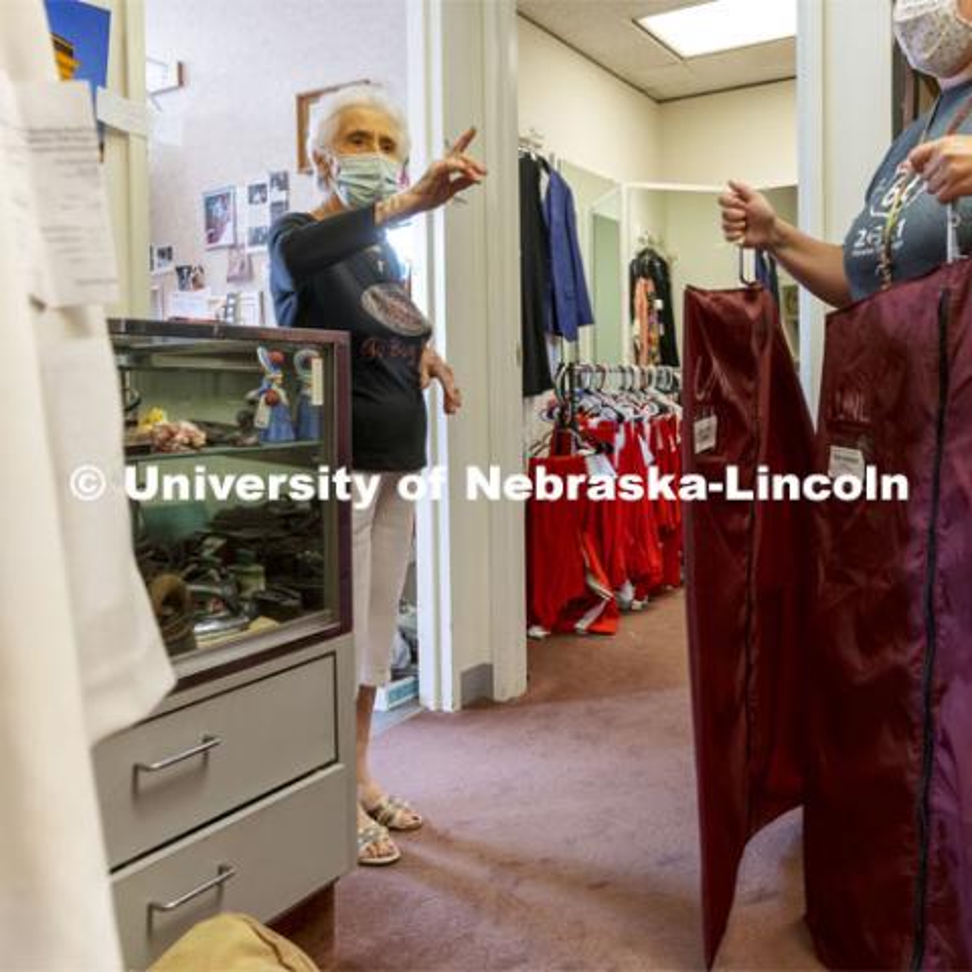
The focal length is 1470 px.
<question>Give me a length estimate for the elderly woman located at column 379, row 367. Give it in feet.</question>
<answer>Probably 5.0 ft.</answer>
